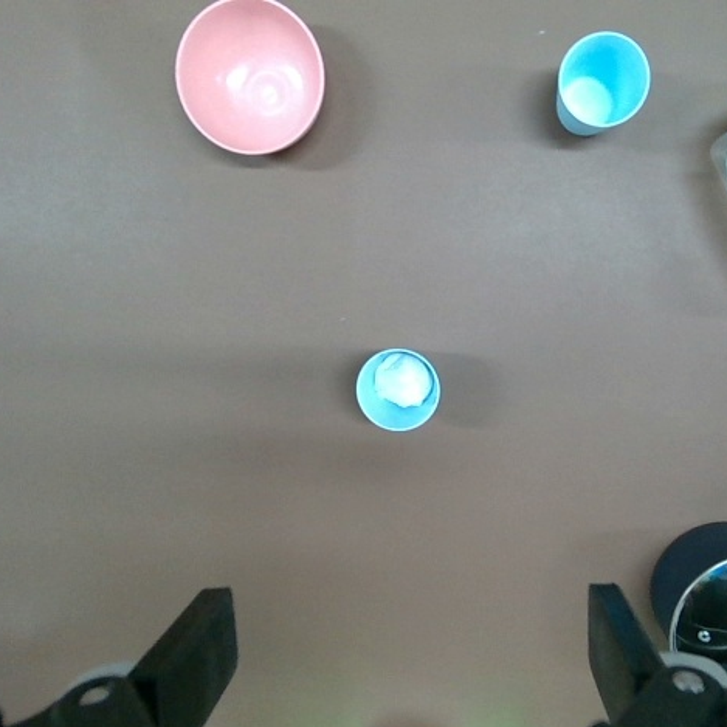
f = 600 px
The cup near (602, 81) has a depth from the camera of 56.8 cm.
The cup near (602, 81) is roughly 8.1 cm across.
